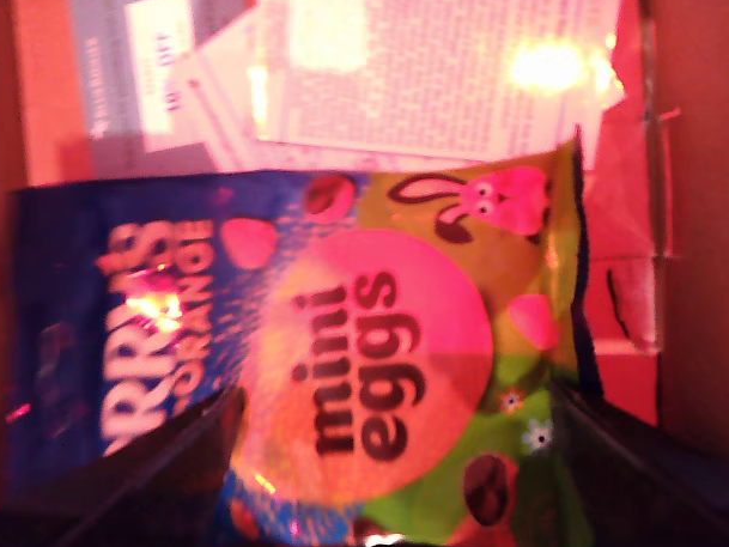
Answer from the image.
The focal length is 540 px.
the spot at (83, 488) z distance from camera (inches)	3.4
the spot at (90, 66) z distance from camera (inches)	6.8
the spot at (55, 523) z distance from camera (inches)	2.8
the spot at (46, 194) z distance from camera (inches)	6.6
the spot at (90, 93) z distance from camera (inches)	6.8
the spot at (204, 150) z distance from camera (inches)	6.5
